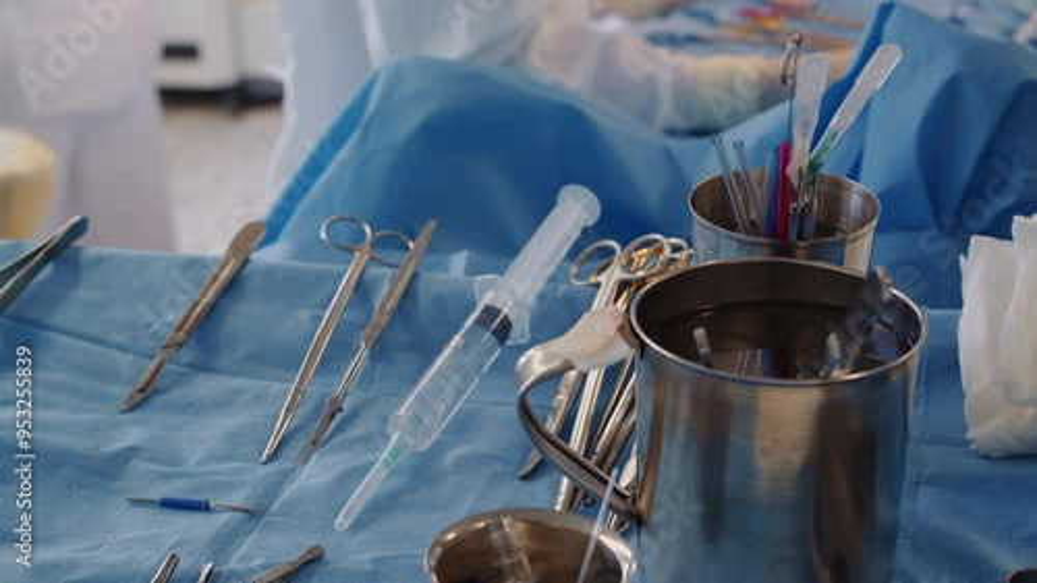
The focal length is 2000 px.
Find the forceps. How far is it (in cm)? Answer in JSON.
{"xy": [606, 293], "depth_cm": 99.1}
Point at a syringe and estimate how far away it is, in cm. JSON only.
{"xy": [480, 339], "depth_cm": 97.1}
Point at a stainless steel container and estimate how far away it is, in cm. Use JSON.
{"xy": [527, 548], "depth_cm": 81.9}
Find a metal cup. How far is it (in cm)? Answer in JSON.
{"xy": [830, 231], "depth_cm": 92.7}
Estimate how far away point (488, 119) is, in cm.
122.4
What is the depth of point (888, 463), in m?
0.78
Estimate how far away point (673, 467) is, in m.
0.78
